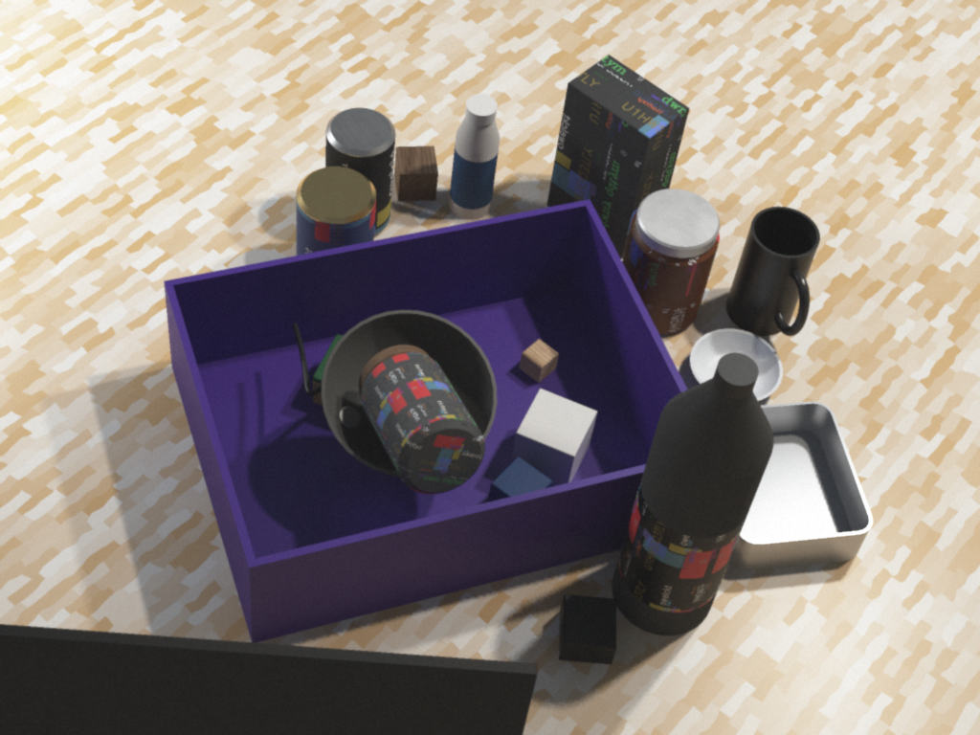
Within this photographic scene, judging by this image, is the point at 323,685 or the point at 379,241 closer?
the point at 323,685

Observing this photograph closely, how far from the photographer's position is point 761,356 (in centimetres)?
158.5

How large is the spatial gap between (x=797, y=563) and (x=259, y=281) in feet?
1.756

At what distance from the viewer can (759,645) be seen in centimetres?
140.2

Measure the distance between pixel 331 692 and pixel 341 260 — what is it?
631 mm

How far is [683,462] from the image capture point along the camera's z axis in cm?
122.0

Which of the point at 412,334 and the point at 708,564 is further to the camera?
the point at 412,334

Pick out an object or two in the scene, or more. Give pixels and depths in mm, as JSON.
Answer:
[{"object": "tray", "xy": [804, 495], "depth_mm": 1499}, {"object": "can", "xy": [334, 210], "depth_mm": 1516}]

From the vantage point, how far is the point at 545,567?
4.683 ft

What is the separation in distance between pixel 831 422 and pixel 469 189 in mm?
424

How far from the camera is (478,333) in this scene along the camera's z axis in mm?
1580

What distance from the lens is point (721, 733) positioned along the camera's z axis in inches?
53.05

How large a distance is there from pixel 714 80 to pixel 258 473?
0.723 metres

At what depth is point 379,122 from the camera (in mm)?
1576

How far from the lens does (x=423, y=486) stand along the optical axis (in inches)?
52.22

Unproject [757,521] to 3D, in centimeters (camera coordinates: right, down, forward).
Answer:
(23.9, 13.7, 147.7)

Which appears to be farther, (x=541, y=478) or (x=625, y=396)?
(x=625, y=396)

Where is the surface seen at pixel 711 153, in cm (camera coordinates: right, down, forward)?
(23.7, -22.9, 176.8)
